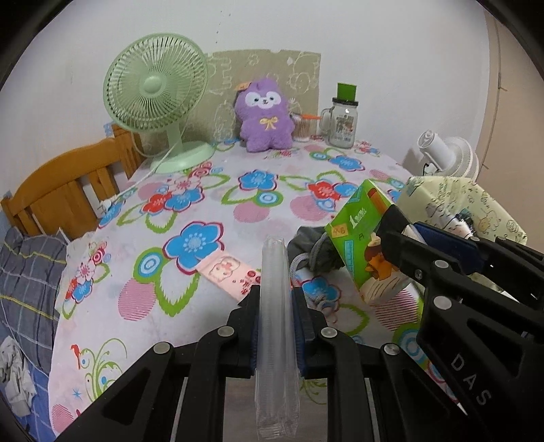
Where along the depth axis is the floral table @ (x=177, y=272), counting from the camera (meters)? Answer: The depth is 0.223 meters.
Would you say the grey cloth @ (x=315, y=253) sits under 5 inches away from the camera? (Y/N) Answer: N
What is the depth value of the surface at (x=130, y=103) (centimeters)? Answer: Its depth is about 25.7 centimeters.
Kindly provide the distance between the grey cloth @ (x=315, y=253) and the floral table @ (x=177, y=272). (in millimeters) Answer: It's about 156 millimeters.
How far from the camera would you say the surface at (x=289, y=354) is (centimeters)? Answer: Its depth is about 7.8 centimeters.
